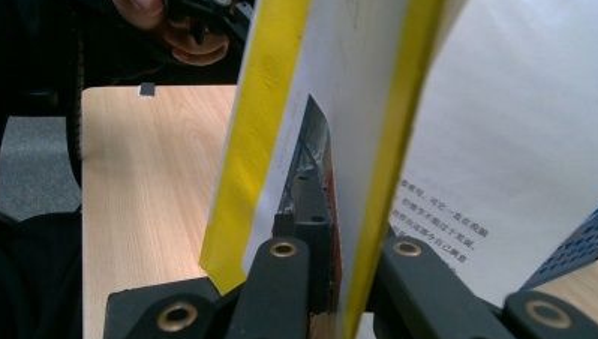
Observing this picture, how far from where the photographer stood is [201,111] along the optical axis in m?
0.495

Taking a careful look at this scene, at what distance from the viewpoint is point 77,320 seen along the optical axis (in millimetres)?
270

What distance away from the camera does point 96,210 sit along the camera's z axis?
30.5cm

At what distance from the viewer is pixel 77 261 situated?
30.4 cm

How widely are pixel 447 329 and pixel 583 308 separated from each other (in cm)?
38.8

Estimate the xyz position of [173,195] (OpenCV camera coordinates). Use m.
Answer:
(-0.131, 0.027, 0.338)

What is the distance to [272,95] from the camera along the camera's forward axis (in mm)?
158

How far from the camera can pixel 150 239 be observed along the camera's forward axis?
0.947ft

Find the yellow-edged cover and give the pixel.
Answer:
(372, 158)

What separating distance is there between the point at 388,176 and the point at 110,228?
0.988 ft

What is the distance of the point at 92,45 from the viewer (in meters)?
0.280

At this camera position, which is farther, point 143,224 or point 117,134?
point 117,134

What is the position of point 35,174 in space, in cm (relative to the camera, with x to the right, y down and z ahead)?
(-95.8, 1.9, 117.5)

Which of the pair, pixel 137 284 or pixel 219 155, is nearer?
pixel 137 284

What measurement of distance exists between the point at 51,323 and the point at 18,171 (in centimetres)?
122.8

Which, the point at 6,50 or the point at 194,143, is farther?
the point at 194,143

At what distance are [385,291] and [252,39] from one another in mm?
134

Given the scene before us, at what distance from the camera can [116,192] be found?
32.7cm
